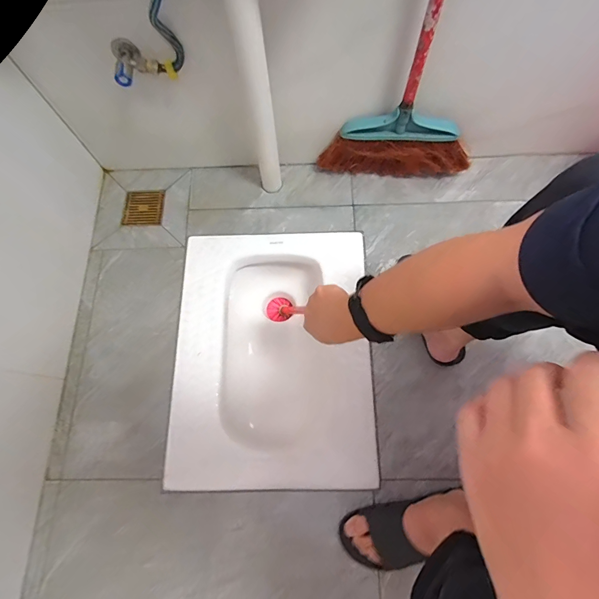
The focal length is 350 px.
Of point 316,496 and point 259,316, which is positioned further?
point 259,316

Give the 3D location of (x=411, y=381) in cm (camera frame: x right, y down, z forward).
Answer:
(23.7, 17.3, 74.9)

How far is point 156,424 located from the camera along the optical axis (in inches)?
28.65

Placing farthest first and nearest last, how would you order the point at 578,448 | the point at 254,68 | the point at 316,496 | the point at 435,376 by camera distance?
the point at 435,376, the point at 316,496, the point at 254,68, the point at 578,448

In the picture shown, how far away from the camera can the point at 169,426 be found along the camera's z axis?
2.381ft

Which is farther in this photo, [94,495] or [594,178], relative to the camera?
[94,495]

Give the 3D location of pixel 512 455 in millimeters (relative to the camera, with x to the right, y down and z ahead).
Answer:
(105, 77, 174)

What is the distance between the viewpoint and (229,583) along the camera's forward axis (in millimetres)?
637

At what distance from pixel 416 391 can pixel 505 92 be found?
677 millimetres

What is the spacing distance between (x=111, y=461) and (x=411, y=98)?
3.016 ft

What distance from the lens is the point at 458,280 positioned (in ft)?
0.941

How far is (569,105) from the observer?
2.542 feet

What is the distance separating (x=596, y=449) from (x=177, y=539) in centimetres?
73.1

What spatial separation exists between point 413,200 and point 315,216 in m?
0.244

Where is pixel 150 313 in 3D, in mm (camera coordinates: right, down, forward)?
(-337, 31, 802)

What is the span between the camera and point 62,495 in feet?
2.258

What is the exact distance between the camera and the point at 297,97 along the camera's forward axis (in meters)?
0.730

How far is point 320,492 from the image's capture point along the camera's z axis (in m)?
0.676

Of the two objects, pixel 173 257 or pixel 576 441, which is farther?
pixel 173 257

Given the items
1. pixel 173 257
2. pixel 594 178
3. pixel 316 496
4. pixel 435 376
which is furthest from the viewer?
pixel 173 257

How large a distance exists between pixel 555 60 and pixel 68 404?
1194 millimetres

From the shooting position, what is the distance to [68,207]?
0.836 m

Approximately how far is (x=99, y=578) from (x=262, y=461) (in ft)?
1.157
